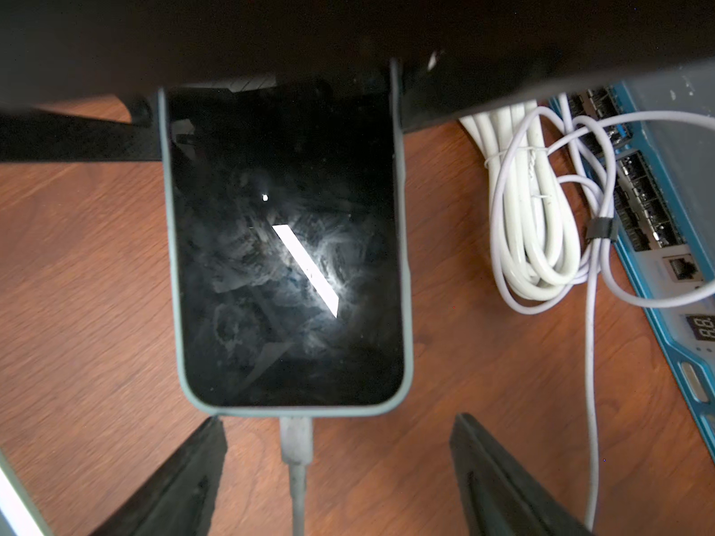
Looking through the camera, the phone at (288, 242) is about 0.092 metres away.
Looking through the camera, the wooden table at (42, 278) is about 0.150 metres away.
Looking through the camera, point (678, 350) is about 0.208 metres away.
